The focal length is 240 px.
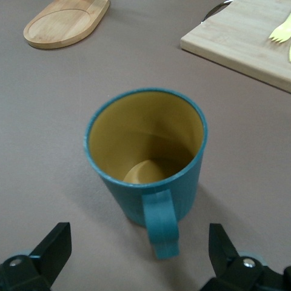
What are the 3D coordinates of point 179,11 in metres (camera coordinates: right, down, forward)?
(0.064, -0.257, 0.446)

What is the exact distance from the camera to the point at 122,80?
0.34 meters

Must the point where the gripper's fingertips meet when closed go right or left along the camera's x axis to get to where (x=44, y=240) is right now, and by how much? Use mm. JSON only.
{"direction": "left", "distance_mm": 51}

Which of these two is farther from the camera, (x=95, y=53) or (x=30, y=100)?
(x=95, y=53)

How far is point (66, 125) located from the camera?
0.997 ft

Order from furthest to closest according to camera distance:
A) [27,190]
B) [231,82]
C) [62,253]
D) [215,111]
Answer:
[231,82], [215,111], [27,190], [62,253]

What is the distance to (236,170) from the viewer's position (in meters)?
0.24

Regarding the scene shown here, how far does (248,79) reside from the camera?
0.31 metres

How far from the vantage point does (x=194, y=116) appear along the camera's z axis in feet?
0.56

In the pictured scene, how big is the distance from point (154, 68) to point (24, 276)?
1.017 ft

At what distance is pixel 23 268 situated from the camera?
4.09 inches

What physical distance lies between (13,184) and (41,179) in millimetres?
32

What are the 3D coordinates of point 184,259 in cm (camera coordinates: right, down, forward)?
(3.2, 9.6, 19.4)

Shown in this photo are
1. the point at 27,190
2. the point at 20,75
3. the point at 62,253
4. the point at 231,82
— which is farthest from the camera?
the point at 20,75

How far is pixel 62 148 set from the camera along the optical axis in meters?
0.28

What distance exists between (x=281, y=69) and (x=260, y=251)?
22.6 cm

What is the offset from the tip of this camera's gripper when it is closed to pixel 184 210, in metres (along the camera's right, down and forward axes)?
(0.037, -0.009, 0.034)

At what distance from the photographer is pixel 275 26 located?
0.35 metres

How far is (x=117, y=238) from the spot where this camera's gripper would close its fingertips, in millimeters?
56

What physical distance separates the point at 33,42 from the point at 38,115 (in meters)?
0.18

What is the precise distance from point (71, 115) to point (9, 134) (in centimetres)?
8.1

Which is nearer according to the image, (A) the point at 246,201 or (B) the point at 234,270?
(B) the point at 234,270

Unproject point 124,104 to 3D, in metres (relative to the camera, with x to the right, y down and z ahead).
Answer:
(-0.016, -0.032, 0.186)

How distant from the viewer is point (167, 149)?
23.3 cm

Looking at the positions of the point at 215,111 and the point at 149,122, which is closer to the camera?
the point at 149,122

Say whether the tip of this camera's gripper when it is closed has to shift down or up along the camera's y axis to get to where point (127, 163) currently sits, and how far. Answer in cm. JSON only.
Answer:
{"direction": "up", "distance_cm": 4.6}

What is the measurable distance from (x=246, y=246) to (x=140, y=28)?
0.39 metres
